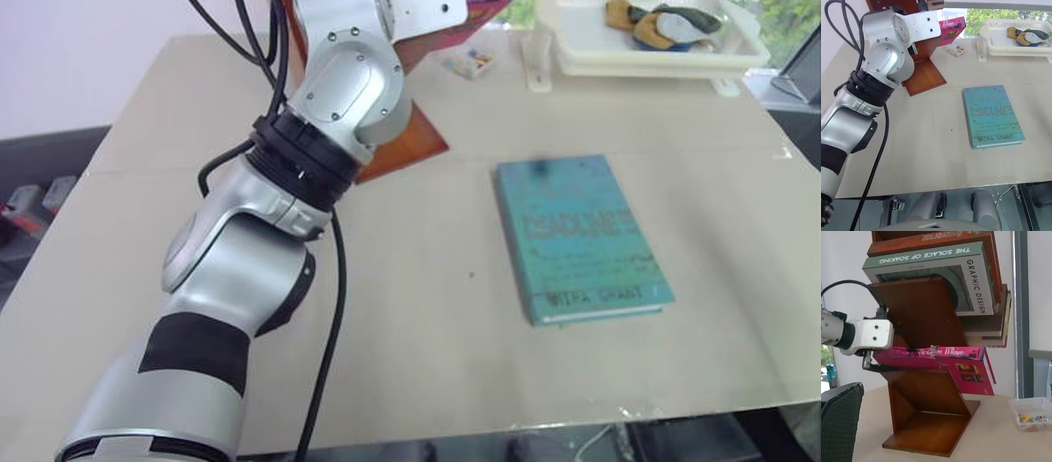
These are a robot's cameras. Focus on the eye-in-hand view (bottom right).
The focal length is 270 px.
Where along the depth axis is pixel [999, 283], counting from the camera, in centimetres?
53.5 cm
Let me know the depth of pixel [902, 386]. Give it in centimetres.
63.0 cm
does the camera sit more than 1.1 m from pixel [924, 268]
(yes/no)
no
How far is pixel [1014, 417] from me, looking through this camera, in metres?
0.635 m
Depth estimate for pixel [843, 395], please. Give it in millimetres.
85 mm
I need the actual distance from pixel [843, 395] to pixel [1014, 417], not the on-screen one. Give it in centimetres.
61.0 cm
